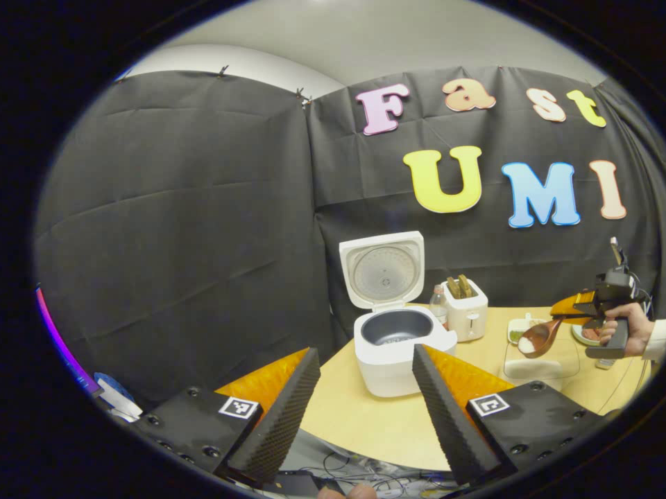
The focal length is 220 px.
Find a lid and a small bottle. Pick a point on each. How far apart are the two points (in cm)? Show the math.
Lid: at (382, 258), depth ≈ 66.2 cm
Small bottle: at (438, 300), depth ≈ 68.9 cm
Gap across the image ≈ 24.7 cm
Depth gap = 68.9 - 66.2 = 2.7 cm
Straight-line distance = √(gap across the image² + depth gap²) = √(24.7² + 2.7²) = 24.8 cm
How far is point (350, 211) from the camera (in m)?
1.128
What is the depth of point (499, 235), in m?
0.853
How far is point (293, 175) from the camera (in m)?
1.052
